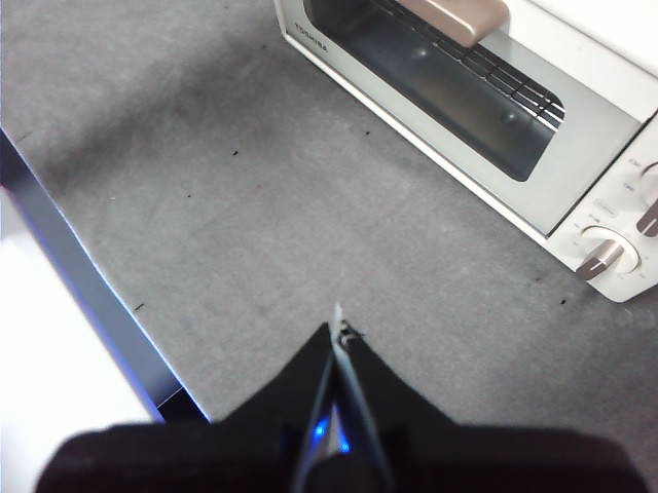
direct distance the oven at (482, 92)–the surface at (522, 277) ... 16 centimeters
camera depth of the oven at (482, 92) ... 40 centimeters
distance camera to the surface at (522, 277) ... 36 centimeters
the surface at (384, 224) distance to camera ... 39 centimeters
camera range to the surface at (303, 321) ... 36 centimeters
